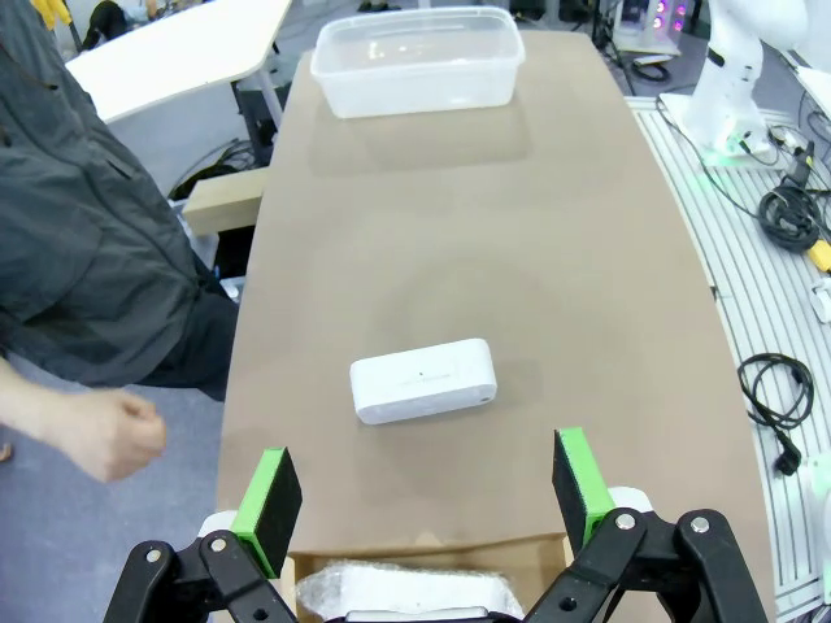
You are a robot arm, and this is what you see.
Based on the photo, the length of the bare clock at <425, 379> is estimated at 130 mm.
The bare clock at <425, 379> and the wrapped clock at <391, 591> sit about 188 mm from each other.
Of the bare clock at <425, 379> and the wrapped clock at <391, 591>, the shallower in depth is the wrapped clock.
